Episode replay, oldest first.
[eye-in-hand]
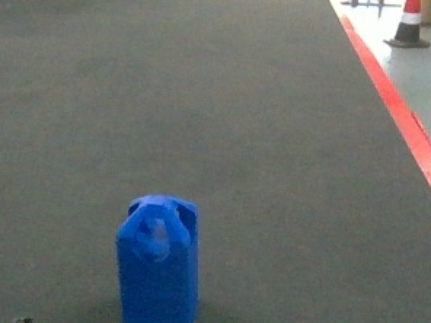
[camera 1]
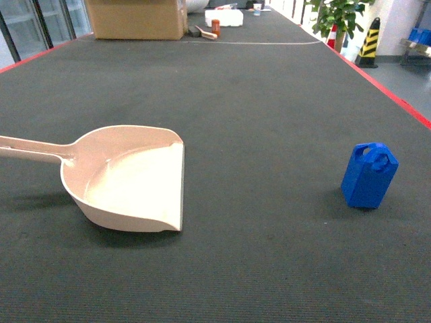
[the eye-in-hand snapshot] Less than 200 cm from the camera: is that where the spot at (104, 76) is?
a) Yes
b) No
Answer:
a
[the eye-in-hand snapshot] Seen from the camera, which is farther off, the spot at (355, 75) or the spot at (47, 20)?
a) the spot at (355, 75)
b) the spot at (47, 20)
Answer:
b
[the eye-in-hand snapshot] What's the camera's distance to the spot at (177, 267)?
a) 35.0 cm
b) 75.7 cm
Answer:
a
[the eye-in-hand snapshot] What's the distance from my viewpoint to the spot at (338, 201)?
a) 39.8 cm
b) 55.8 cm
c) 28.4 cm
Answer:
b
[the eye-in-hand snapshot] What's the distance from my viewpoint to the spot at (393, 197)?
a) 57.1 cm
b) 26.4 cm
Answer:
a
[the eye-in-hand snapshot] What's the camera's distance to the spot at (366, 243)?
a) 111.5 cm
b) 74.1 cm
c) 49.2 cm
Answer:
c
